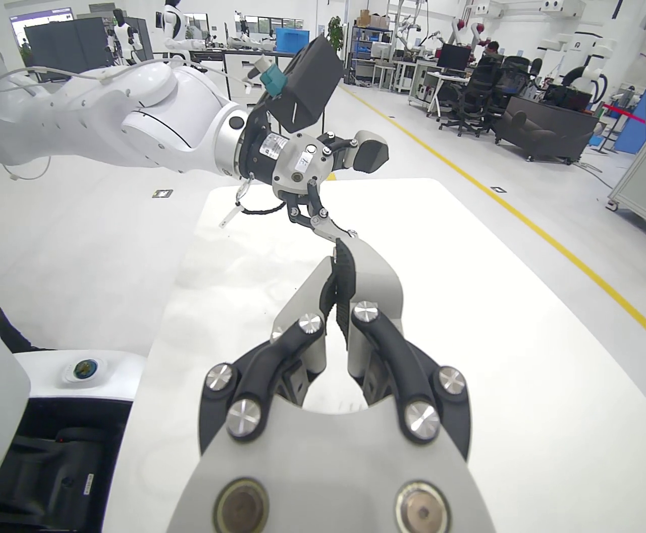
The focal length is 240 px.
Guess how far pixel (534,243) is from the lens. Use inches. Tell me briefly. Estimated at 65.3 inches.
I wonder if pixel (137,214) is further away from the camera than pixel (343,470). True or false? True
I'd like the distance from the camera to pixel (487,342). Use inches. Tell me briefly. Depth: 12.1 inches.
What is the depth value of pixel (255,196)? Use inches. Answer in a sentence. That's 22.8 inches.
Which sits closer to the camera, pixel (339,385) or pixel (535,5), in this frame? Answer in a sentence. Pixel (339,385) is in front.
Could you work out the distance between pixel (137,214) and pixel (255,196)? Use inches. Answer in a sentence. They're about 68.2 inches apart.
